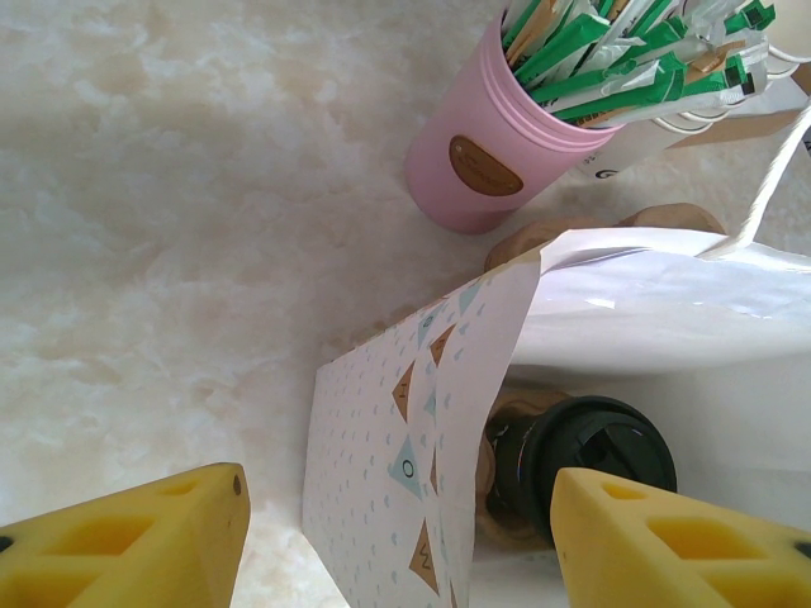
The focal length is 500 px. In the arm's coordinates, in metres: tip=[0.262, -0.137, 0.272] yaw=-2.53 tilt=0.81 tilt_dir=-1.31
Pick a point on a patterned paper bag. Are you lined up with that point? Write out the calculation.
Patterned paper bag: pixel (380, 423)
Spot straight below the gripper: (264, 467)
Gap right in the picture ≈ 0.018 m
Gap up in the picture ≈ 0.017 m
Picture right, in the arm's axes = (cos(yaw), sin(yaw)) = (cos(-2.53), sin(-2.53)) = (-0.819, -0.574)
Picture up, in the arm's axes = (-sin(yaw), cos(yaw)) = (0.574, -0.819)
Move = gap right · picture right + gap up · picture up = 0.018 · (-0.819, -0.574) + 0.017 · (0.574, -0.819) = (-0.005, -0.024) m
Target = tip + move = (0.262, -0.137) + (-0.005, -0.024) = (0.257, -0.161) m
Distance to move = √((-0.005)² + (-0.024)²) = 0.025 m
Lined up (within 0.02 m)? 0.025 ≥ 0.02, so no
